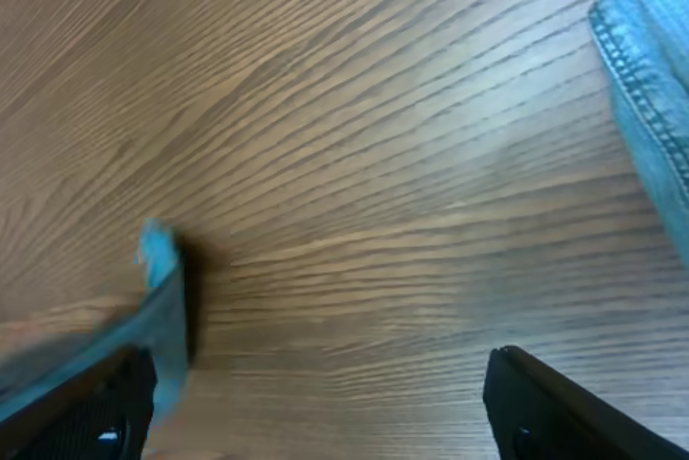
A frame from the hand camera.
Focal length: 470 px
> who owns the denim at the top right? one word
Unknown
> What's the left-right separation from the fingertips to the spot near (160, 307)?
Left: 5.2 inches
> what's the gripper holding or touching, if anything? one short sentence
Nothing is clamped between the jaws, but the left one overlaps a blurry teal item and I can't tell if they touch.
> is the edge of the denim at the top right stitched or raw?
stitched along the edge
